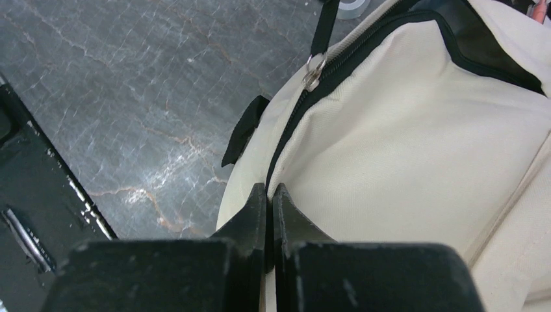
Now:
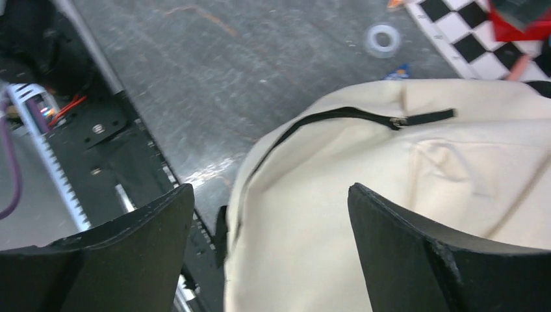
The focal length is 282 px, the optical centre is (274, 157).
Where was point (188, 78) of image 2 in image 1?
[92, 62]
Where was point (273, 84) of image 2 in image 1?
[203, 64]
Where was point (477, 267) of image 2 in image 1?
on the gripper
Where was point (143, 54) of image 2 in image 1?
[29, 32]
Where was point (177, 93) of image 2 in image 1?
[79, 83]
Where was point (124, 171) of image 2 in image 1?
[17, 191]
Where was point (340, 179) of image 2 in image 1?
hidden
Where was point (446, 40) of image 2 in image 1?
out of view
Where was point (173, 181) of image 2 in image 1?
[82, 199]
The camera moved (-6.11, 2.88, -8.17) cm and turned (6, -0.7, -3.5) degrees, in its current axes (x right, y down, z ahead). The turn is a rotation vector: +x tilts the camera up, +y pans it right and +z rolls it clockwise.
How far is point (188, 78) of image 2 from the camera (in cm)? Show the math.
In image 1: (92, 62)
Lens distortion: small
Corrected for the turn = (92, 62) rotated by (-6, 0.7, 3.5) degrees = (107, 84)
Disparity in x = 107 - 188 = -81 px
Pixels from centre = 107 - 274 = -167 px
Depth = (focal length * move right - pixels from centre * move ahead) / disparity = (282 * (-6.11) - (-167) * (-8.17)) / (-81) = (-1723.02 - 1364.39) / (-81) = -3087.41 / (-81) = 38.1 cm
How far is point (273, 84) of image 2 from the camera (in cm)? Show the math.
In image 1: (203, 64)
Lens distortion: small
Corrected for the turn = (203, 64) rotated by (-6, 0.7, 3.5) degrees = (213, 92)
Disparity in x = 213 - 273 = -60 px
Pixels from centre = 213 - 274 = -61 px
Depth = (focal length * move right - pixels from centre * move ahead) / disparity = (282 * (-6.11) - (-61) * (-8.17)) / (-60) = (-1723.02 - 498.37) / (-60) = -2221.39 / (-60) = 37.0 cm
